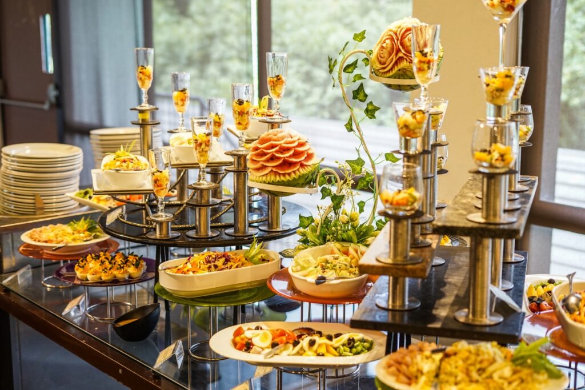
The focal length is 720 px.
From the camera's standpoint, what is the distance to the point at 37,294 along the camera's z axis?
7.48 feet

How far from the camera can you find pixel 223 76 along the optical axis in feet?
16.4

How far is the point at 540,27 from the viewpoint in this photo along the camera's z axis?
8.61ft

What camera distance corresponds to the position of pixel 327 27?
13.1 ft

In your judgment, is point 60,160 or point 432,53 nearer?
point 432,53

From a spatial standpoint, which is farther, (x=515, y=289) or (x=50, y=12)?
(x=50, y=12)

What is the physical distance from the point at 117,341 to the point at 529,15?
1855mm

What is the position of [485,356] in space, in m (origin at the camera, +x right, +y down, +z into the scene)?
(0.31, 0.26, 1.15)

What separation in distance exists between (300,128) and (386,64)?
2794mm

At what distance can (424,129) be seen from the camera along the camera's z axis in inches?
50.7

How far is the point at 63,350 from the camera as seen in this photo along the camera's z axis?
98.3 inches

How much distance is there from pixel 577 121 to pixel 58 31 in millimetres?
3763

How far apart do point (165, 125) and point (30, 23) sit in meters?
1.31

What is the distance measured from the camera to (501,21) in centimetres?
143

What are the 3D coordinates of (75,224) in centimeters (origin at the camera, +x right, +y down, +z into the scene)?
(-74, 10, 246)

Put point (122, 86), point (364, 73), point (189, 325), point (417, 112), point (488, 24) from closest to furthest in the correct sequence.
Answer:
point (417, 112), point (189, 325), point (488, 24), point (364, 73), point (122, 86)

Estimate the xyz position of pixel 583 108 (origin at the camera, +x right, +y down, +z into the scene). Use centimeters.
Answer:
(106, -32, 263)

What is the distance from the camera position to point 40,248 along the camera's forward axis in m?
2.40

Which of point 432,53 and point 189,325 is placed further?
point 189,325

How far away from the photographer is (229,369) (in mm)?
1655

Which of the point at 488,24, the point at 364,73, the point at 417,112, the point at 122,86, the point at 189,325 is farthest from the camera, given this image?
the point at 122,86

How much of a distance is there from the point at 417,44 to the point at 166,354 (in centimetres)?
94

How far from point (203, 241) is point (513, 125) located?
899 millimetres
